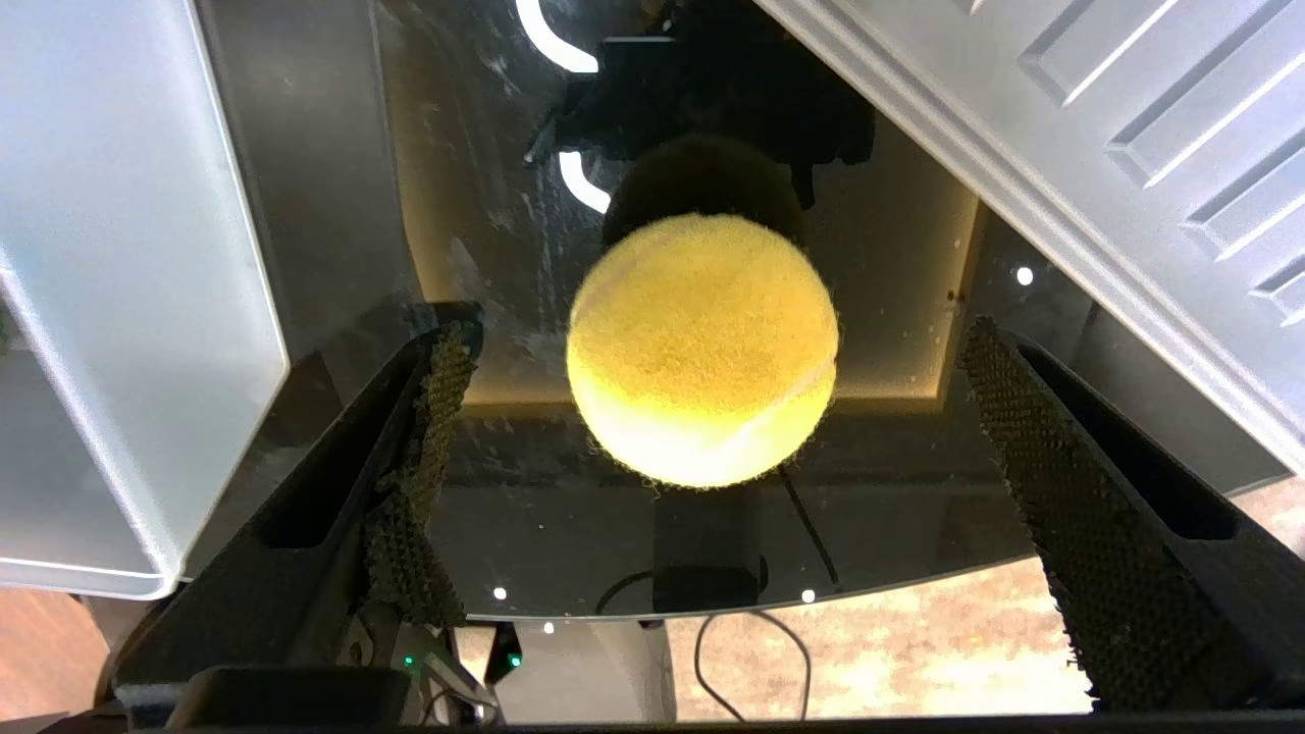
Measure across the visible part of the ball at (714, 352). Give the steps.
Real size ≈ 6.0 cm
Opposite edges: (566, 340), (835, 362)
Size in pixels = √((835 - 566)² + (362 - 340)²) = 270 px
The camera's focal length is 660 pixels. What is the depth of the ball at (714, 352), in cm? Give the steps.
Depth = focal length · real size / size in pixels = 660 · 6.0 / 270 = 14.7 cm
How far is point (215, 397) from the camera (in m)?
0.158
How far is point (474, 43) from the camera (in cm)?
15.5
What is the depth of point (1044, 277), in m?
0.182
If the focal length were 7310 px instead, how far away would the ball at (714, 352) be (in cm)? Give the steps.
Depth = focal length · real size / size in pixels = 7310 · 6.0 / 270 = 162.4 cm
